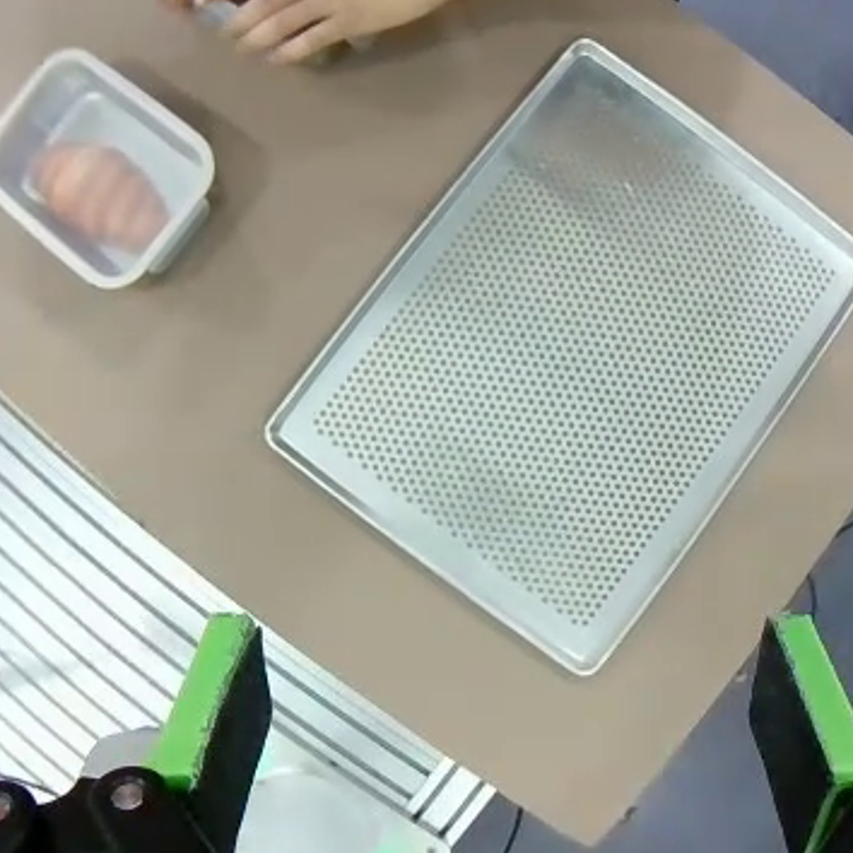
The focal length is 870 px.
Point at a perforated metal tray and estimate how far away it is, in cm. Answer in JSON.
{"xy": [577, 357], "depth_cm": 65.3}
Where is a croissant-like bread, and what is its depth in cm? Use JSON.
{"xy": [99, 184], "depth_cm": 60.5}
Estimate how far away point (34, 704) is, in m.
0.74
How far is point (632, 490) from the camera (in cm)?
64.8
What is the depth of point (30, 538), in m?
0.76
